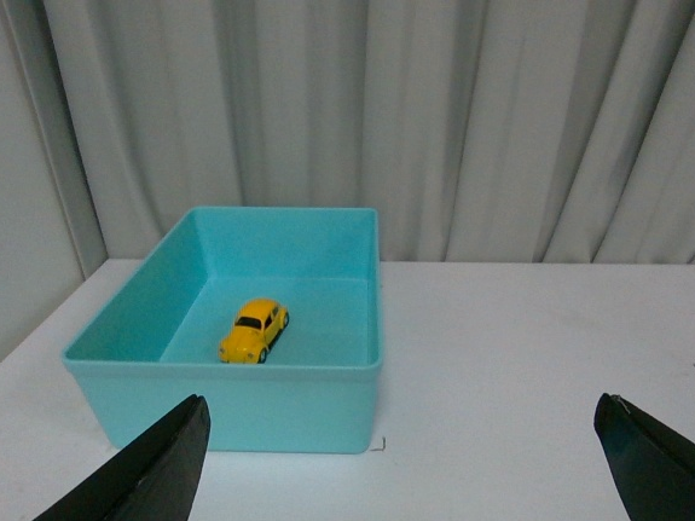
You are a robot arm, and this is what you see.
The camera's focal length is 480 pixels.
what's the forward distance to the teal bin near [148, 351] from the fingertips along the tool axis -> Close to 0.307 m.
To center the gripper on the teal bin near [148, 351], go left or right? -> Left, no doubt.
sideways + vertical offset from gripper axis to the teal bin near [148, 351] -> It's 0.210 m to the left and 0.214 m down in the gripper's frame.
